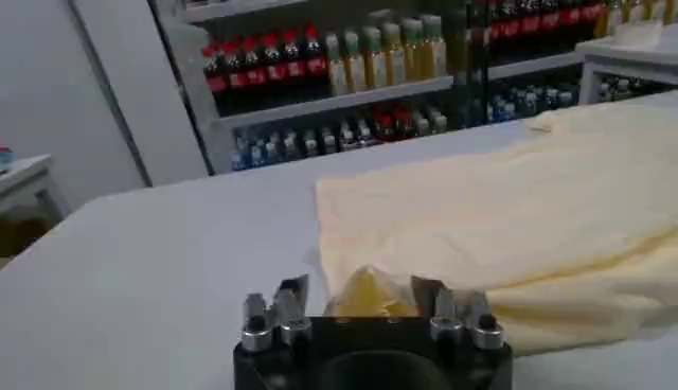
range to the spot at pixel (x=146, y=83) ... 177.6 cm
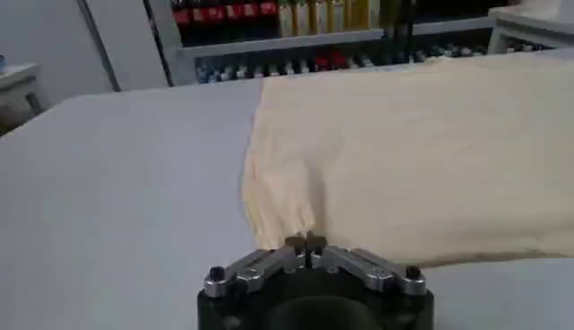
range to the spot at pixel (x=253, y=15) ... 120.4 cm
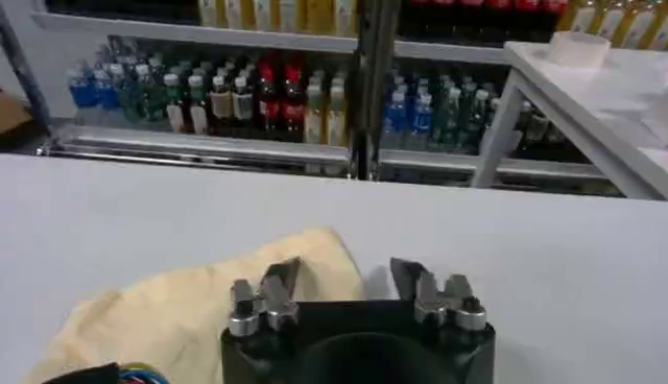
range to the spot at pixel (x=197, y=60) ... 103.6 cm
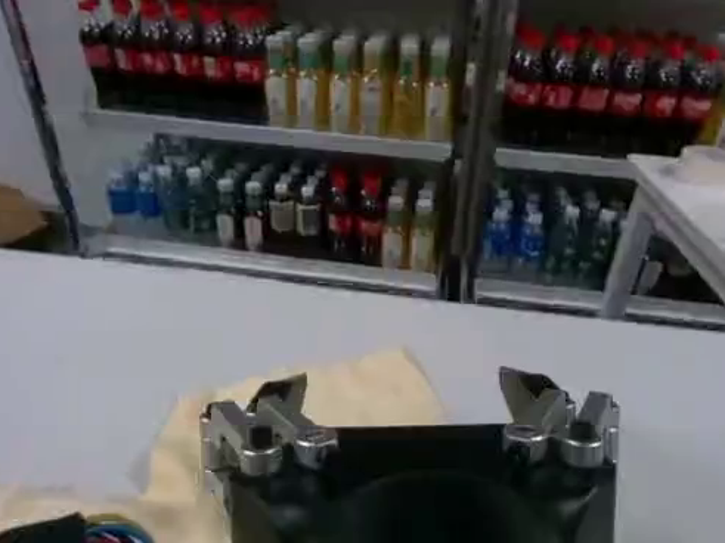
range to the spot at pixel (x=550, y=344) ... 37.3 cm
